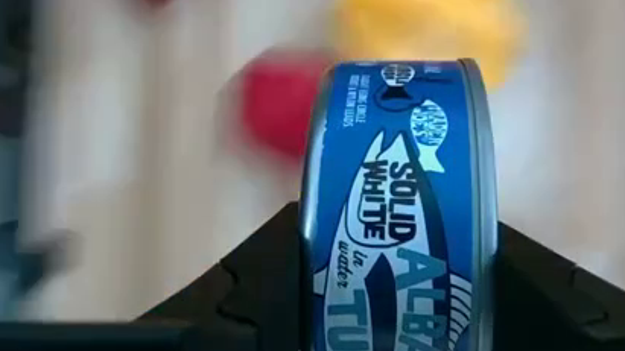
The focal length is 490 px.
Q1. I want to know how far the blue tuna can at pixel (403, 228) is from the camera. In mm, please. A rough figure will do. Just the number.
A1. 82

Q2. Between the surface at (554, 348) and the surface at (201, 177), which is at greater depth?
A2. surface at (201, 177)

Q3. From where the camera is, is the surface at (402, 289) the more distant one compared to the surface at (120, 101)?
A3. no

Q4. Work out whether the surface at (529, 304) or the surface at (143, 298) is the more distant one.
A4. surface at (143, 298)

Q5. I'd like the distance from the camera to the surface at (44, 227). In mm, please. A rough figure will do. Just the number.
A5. 311

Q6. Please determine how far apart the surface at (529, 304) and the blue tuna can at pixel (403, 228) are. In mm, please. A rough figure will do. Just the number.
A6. 22

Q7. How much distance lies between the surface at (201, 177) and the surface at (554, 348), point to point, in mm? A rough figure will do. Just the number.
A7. 264

